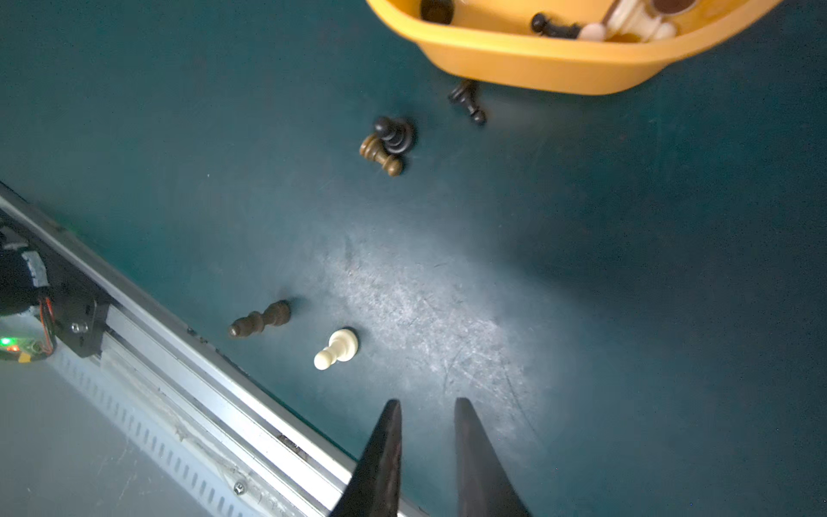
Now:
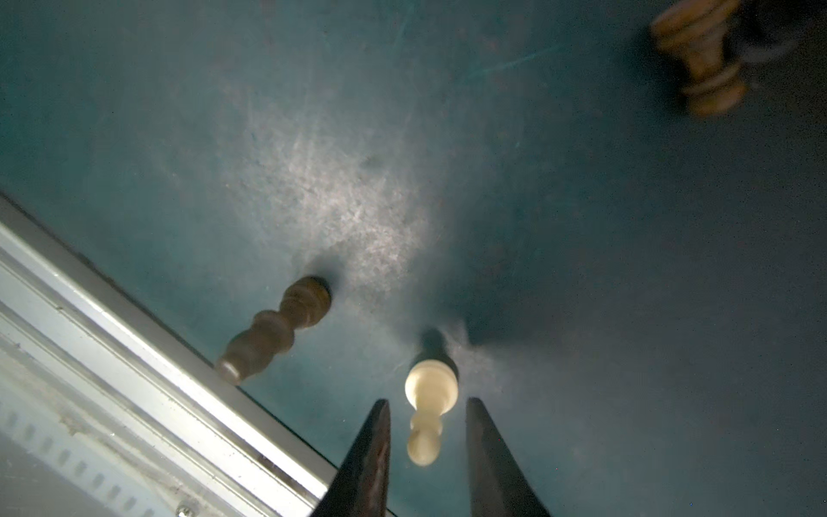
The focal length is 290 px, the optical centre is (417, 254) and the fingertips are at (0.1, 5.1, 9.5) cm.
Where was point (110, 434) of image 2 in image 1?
[199, 436]
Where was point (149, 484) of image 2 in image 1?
[219, 469]
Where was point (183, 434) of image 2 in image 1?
[235, 427]
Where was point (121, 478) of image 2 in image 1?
[205, 471]
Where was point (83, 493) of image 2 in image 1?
[187, 493]
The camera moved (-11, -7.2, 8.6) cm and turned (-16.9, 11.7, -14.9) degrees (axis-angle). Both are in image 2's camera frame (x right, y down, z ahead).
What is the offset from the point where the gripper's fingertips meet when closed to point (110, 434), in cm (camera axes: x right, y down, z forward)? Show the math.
In image 1: (199, 436)
Lens distortion: small
Corrected for the turn = (199, 436) rotated by (16.9, -11.7, 14.9) degrees = (88, 286)
Shift in y = 286 - 434 = -148 px
Pixels from centre = 286 - 254 = 32 px
Depth = (focal length × move down - pixels from centre × move ahead) / shift = (290 × (-7.2) - 32 × 8.6) / (-148) = (-2088 - 275.2) / (-148) = -2363.2 / (-148) = 16.0 cm
Right of the camera ≈ -16.9 cm
Down from the camera ≈ 9.3 cm
Offset = (right, down, depth) - fingertips = (-16.9, 9.3, 16.0) - (0.1, 5.1, 9.5) = (-17.0, 4.2, 6.5) cm
If I closed now, would that point be between the fingertips? no
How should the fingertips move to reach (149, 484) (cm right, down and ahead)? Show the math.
In image 1: (219, 469)
Lens distortion: small
Corrected for the turn = (219, 469) rotated by (16.9, -11.7, 14.9) degrees = (113, 320)
Shift in y = 320 - 484 = -164 px
Pixels from centre = 320 - 254 = 66 px
Depth = (focal length × move down - pixels from centre × move ahead) / shift = (290 × (-7.2) - 66 × 8.6) / (-164) = (-2088 - 567.6) / (-164) = -2655.6 / (-164) = 16.2 cm
Right of the camera ≈ -15.0 cm
Down from the camera ≈ 12.0 cm
Offset = (right, down, depth) - fingertips = (-15.0, 12.0, 16.2) - (0.1, 5.1, 9.5) = (-15.1, 6.9, 6.7) cm
If I closed now, would that point be between the fingertips? no
